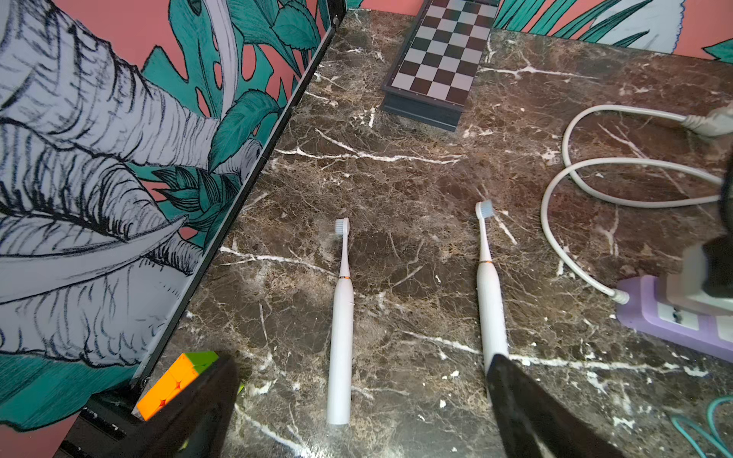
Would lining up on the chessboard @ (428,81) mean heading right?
Yes
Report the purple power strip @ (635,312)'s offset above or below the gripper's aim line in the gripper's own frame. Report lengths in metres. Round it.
0.11 m down
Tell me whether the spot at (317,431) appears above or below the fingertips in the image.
Below
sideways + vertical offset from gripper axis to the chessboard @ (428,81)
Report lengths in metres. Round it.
0.10 m right; 0.09 m up
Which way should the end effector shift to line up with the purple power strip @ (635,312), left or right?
Right
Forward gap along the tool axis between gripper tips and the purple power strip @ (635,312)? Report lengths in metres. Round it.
0.14 m
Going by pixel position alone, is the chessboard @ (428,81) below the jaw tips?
No
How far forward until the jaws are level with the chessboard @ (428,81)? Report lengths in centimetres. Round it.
37 cm
